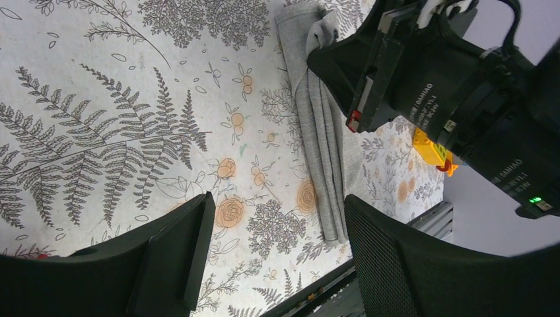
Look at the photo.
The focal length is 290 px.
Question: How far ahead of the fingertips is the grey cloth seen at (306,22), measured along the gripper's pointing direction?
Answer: 19 cm.

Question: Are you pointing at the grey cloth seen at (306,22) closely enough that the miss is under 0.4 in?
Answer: No.

